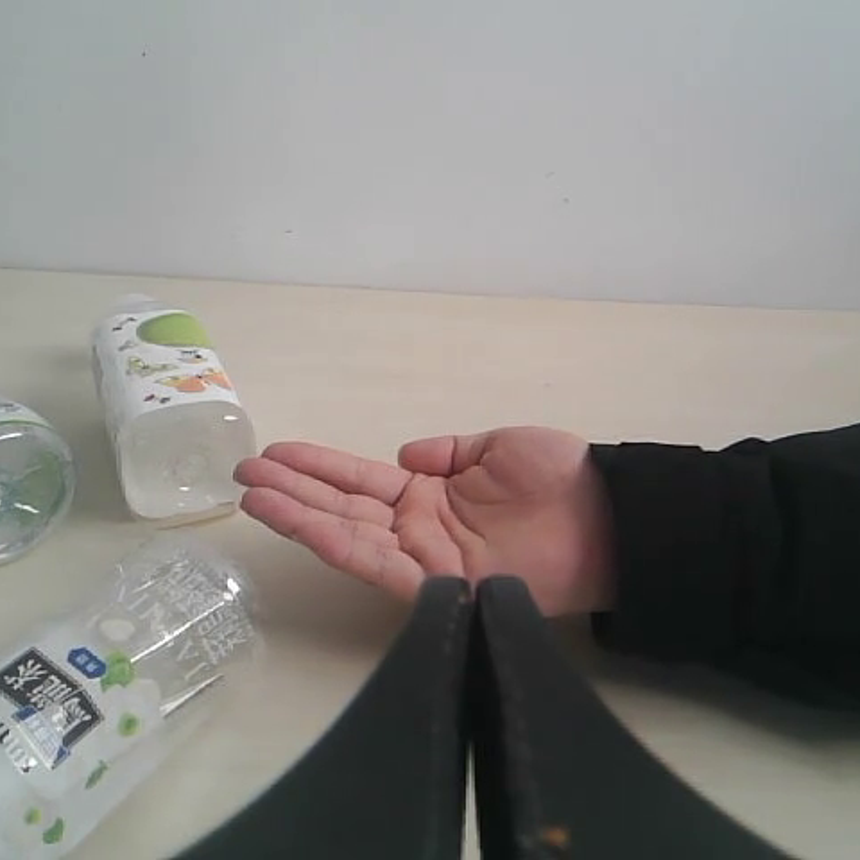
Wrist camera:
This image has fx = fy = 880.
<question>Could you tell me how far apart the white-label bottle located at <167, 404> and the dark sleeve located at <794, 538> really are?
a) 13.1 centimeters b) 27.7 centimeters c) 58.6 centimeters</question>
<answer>b</answer>
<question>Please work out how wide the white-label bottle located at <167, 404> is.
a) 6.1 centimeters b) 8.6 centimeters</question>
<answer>a</answer>
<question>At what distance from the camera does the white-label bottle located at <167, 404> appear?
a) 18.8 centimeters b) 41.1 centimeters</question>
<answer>b</answer>
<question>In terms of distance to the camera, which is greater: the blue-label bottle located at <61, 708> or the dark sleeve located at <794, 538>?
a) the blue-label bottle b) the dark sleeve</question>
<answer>b</answer>
